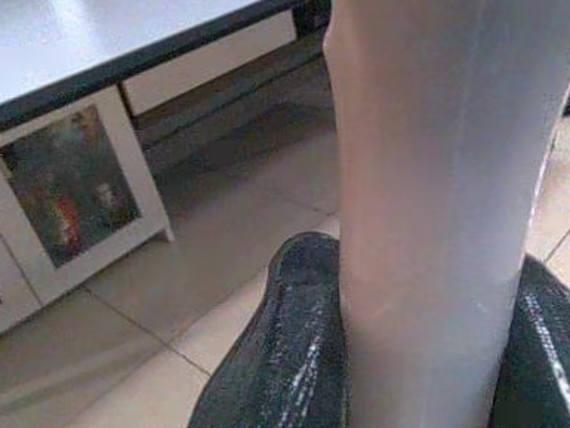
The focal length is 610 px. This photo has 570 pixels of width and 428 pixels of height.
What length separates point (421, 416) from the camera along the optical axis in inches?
2.79

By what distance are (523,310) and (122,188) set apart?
136.4 cm

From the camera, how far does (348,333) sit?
7.0 cm

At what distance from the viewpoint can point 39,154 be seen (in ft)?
4.100

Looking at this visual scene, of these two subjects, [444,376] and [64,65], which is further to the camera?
[64,65]

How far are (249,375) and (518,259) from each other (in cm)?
3.1

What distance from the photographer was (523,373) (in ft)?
0.198

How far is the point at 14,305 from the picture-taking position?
1265 mm

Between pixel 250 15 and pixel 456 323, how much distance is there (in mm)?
671

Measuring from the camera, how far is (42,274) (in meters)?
1.288

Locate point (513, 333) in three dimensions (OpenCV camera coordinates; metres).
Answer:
(0.026, 0.014, 0.066)

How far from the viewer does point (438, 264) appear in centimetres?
5.9

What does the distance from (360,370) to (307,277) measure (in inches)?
0.51

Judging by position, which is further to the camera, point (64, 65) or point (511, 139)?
point (64, 65)

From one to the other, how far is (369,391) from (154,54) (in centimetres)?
59.7

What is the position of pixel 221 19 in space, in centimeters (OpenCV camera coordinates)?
(-6.8, -21.0, 66.5)

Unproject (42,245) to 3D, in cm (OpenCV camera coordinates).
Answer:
(-48.6, 6.3, 128.3)

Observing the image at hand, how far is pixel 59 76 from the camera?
1.888ft

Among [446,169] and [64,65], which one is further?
[64,65]

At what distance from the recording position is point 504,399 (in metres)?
0.066

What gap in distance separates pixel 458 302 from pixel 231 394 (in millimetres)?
25
